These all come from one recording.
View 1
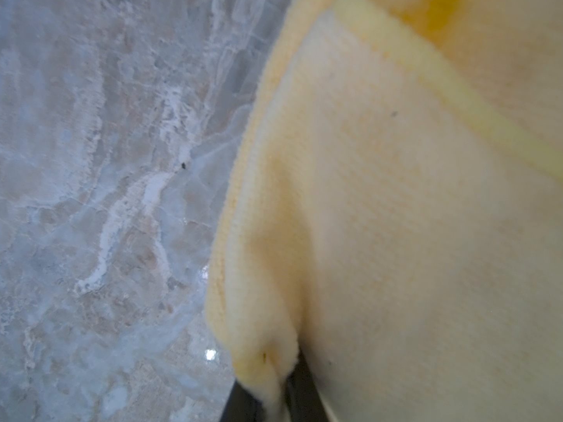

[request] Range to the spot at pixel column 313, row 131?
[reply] 7.4cm
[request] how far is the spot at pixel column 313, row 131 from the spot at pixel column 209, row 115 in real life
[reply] 4.4cm
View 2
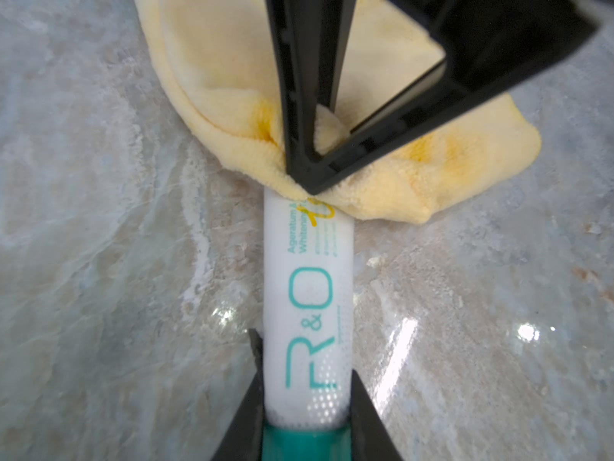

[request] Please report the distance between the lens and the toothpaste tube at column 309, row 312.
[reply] 8.4cm
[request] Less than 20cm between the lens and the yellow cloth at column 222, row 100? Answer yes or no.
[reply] yes
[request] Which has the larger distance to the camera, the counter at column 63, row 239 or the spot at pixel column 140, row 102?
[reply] the spot at pixel column 140, row 102
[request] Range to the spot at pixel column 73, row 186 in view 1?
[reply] 12.4cm
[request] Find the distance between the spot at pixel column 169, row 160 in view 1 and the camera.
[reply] 10.6cm
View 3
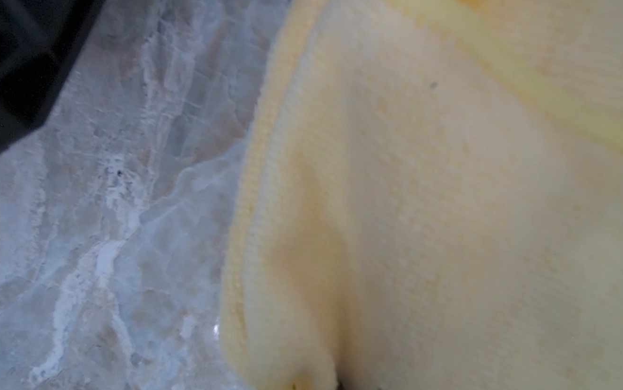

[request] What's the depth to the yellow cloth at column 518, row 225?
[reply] 6.9cm
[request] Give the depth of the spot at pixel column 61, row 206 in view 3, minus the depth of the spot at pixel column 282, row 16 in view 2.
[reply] 6.1cm
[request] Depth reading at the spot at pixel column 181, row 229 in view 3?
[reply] 11.5cm
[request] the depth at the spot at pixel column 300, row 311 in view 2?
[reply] 8.5cm
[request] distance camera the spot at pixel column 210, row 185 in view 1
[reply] 10.5cm
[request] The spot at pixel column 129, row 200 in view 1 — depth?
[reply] 11.7cm
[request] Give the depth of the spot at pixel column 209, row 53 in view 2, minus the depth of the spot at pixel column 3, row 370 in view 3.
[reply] -3.7cm
